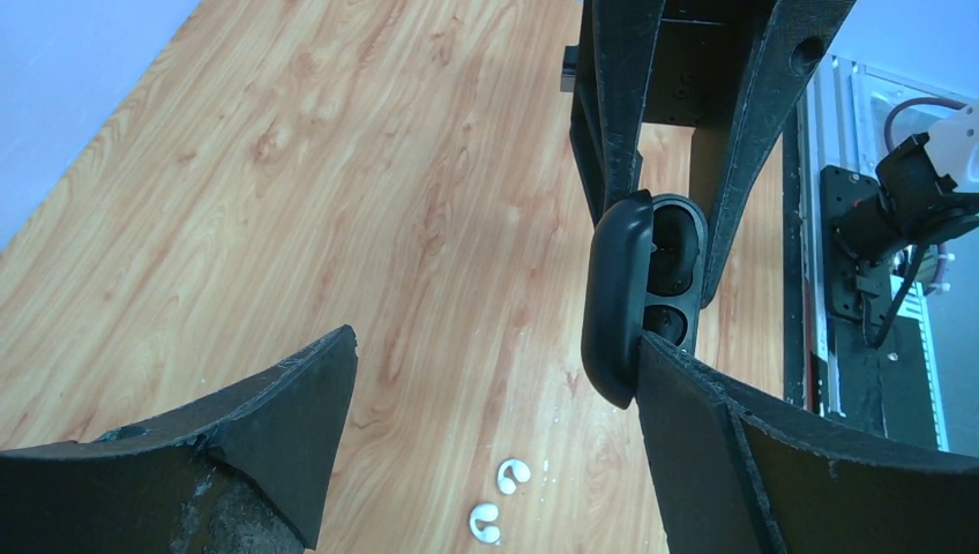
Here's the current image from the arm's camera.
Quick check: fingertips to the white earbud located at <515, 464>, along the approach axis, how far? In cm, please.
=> 6.0
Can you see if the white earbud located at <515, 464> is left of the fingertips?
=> no
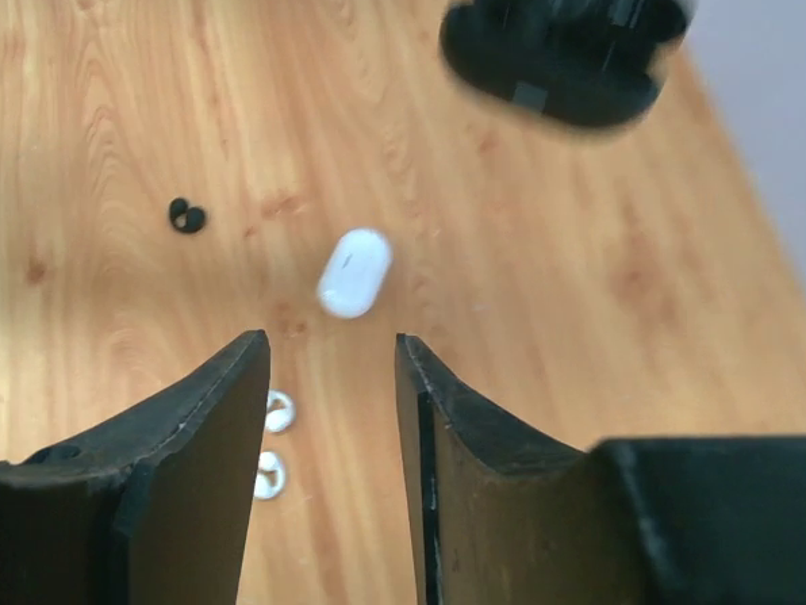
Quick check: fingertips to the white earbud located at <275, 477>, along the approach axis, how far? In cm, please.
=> 5.4
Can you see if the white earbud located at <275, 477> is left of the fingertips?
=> yes
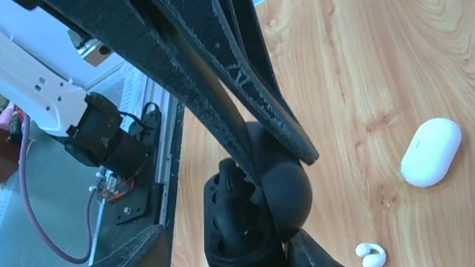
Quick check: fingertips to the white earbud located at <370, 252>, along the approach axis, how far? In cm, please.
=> 11.2
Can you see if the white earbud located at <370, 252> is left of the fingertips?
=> no
